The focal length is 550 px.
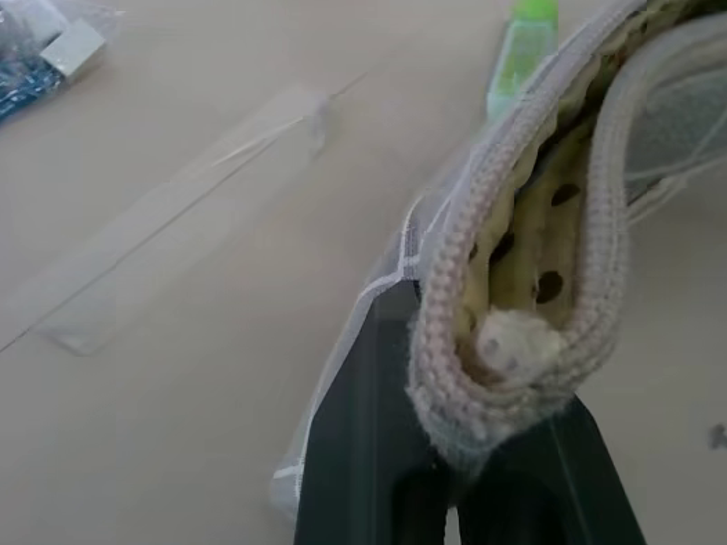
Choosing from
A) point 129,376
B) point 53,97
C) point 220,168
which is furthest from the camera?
point 53,97

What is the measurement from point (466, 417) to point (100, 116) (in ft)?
1.060

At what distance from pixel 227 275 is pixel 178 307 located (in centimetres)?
2.0

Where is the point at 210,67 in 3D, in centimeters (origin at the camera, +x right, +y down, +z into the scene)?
(-9.3, -12.5, 33.1)

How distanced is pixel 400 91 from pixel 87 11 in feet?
1.062

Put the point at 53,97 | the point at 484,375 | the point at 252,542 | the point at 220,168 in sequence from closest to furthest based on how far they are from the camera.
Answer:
the point at 484,375 → the point at 252,542 → the point at 220,168 → the point at 53,97

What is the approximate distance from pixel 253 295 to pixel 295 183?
62 mm

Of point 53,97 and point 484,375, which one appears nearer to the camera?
point 484,375

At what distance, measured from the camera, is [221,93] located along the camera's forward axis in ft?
1.001

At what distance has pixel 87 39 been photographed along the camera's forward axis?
35.9 cm

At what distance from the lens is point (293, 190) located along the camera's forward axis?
233 mm

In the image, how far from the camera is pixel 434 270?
0.201ft

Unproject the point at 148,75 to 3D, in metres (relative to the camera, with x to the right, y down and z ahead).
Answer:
(-0.134, -0.123, 0.340)

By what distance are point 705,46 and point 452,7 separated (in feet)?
0.905

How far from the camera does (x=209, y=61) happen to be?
0.338 metres

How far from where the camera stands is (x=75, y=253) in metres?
0.232

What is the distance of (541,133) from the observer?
0.226 feet

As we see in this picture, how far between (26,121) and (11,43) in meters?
0.068

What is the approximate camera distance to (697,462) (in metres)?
0.128

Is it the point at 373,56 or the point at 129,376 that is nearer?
the point at 129,376

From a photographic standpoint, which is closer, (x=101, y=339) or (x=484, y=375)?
(x=484, y=375)

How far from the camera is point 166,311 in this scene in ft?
0.655

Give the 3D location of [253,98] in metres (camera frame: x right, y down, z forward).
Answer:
(-0.059, -0.093, 0.292)
